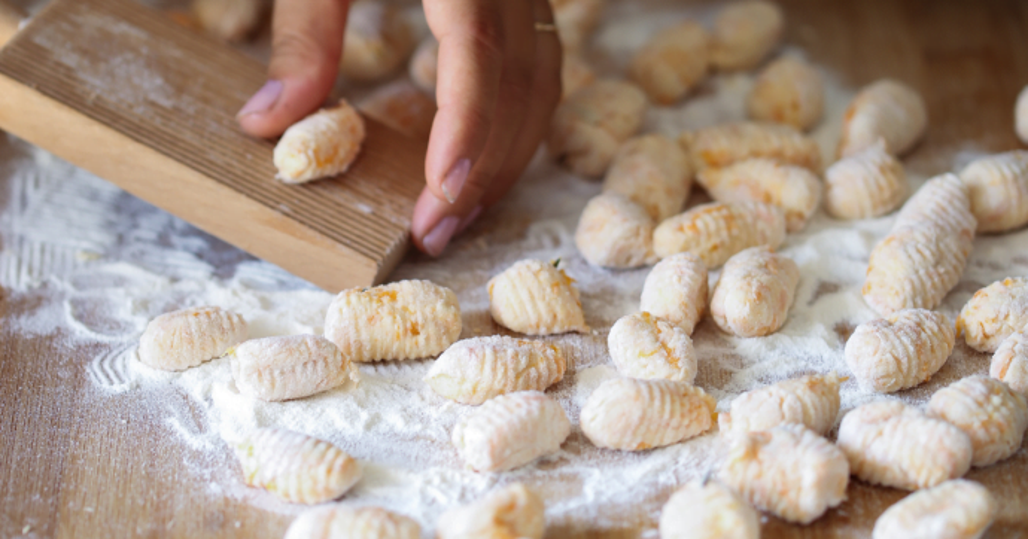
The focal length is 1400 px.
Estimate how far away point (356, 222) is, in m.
0.340
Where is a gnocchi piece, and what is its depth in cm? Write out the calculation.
Position in the image: (495, 368)
Opposite edges: (425, 377), (566, 359)
Apparent size = √((566 − 425)² + (377 − 359)²) = 142 px
Physical size ≈ 3.1 cm
Depth = focal length × physical size ÷ apparent size = 1400 × 3.1 ÷ 142 = 30.6 cm
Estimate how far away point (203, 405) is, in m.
0.307
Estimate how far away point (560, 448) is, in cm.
29.6
